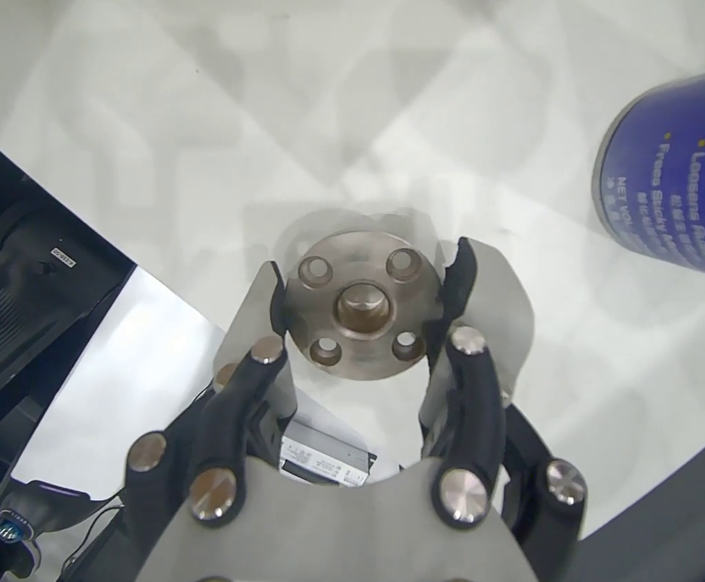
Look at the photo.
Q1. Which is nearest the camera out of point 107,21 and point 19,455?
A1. point 107,21

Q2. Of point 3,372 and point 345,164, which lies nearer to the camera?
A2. point 345,164

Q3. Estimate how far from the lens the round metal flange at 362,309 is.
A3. 4.5 inches

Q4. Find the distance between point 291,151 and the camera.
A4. 4.8 inches

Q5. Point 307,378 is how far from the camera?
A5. 5.9 inches

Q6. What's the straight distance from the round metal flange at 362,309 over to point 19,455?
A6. 25.4 inches

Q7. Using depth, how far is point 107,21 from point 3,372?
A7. 22.6 inches

